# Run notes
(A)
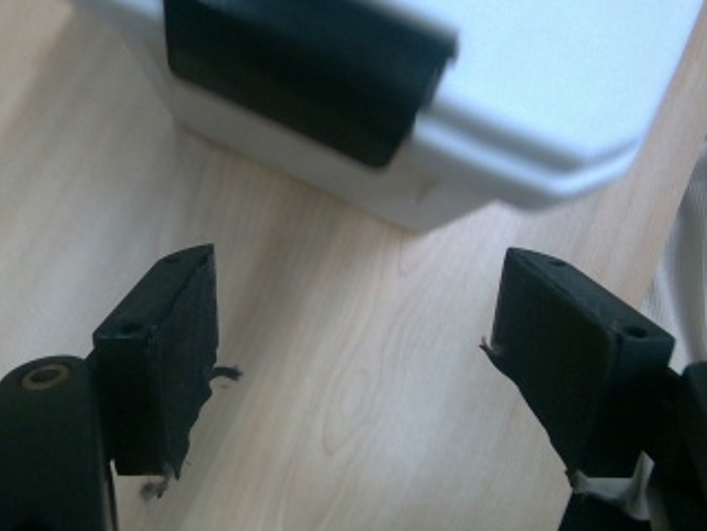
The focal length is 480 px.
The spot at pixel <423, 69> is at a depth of 11.7 cm.
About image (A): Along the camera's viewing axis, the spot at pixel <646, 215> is 27.6 cm out.
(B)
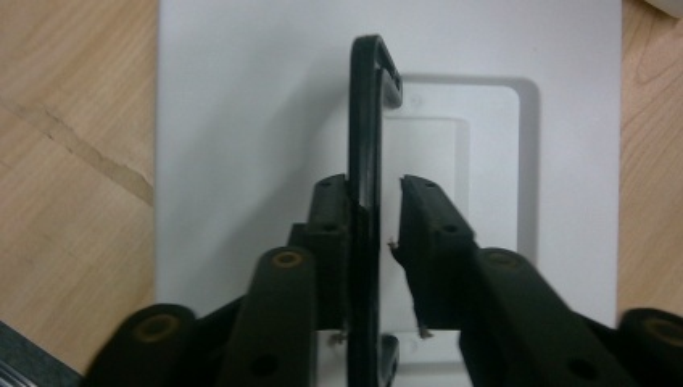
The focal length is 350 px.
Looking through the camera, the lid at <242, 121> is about 13.5 cm away.
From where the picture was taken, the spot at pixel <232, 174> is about 13.5 cm away.
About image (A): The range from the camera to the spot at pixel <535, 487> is 25.0 cm.
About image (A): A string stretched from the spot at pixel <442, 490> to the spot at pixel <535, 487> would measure 4.8 cm.
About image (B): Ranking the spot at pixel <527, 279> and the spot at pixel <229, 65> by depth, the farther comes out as the spot at pixel <229, 65>.
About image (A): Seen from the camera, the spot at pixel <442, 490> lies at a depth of 24.2 cm.
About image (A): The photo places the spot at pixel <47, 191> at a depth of 23.6 cm.
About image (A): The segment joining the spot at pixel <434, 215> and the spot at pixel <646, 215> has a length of 13.4 cm.
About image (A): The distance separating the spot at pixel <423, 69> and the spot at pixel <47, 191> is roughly 21.3 cm.
